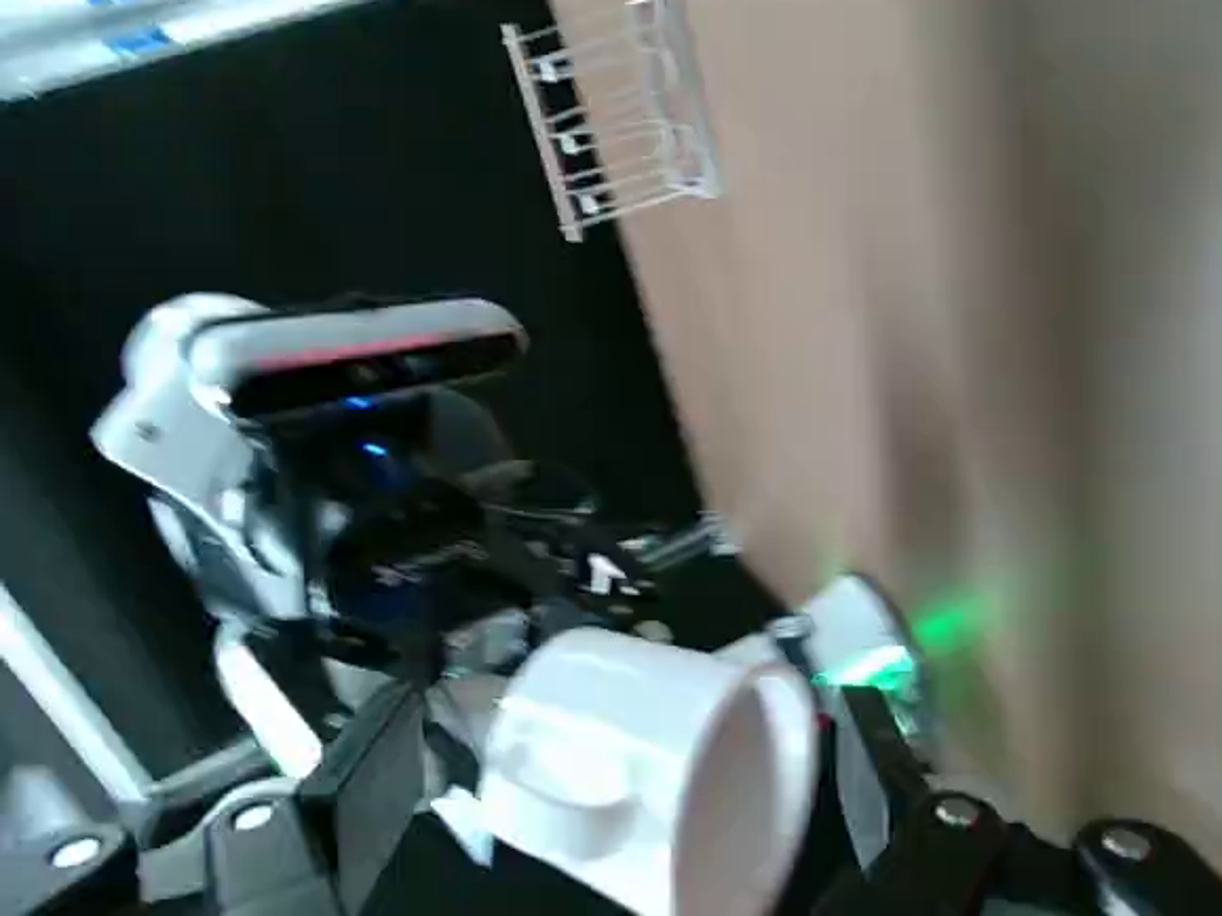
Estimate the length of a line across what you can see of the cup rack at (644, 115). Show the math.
Actual size: about 27.0 cm
Edge pixels: (591, 19), (647, 207)
Size in pixels = sqrt((647 - 591)^2 + (207 - 19)^2) = 196 px
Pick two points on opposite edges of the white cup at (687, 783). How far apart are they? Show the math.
Actual size: about 7.9 cm
Edge pixels: (485, 748), (809, 805)
Size in pixels = sqrt((809 - 485)^2 + (805 - 748)^2) = 329 px
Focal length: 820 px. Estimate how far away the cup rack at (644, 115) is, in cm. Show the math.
Distance from the camera = focal length * actual size / size in pixels = 820 * 27.0 / 196 = 113.0 cm
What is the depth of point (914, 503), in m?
0.831
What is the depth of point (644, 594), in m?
0.273
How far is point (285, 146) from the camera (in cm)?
130.7
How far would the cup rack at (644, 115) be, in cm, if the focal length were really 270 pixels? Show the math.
Distance from the camera = focal length * actual size / size in pixels = 270 * 27.0 / 196 = 37.2 cm
